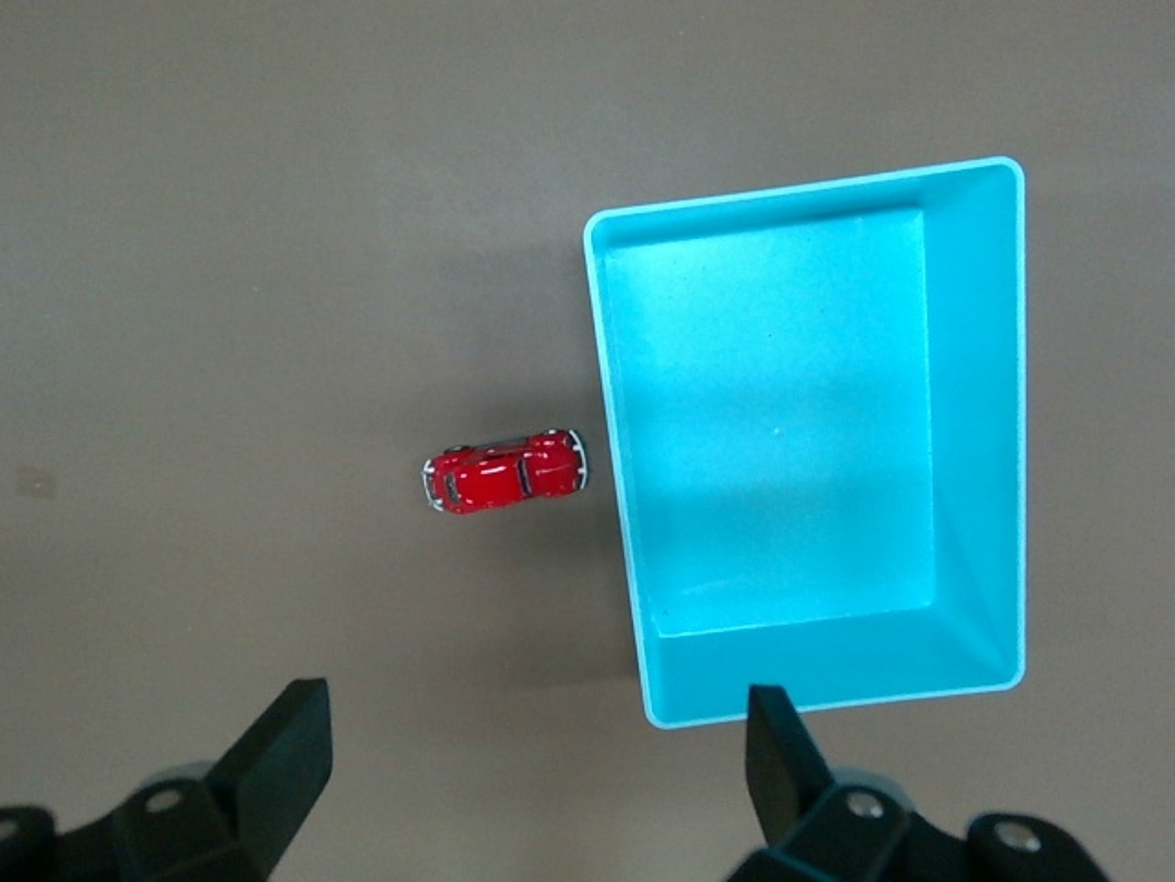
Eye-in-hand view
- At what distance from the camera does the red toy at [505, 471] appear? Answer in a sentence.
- The camera sees the red toy at [505, 471] at a depth of 47.6 cm.
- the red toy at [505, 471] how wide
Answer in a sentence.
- The real-world width of the red toy at [505, 471] is close to 4.4 cm.
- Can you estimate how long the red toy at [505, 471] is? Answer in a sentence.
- At full length, the red toy at [505, 471] measures close to 11.5 cm.
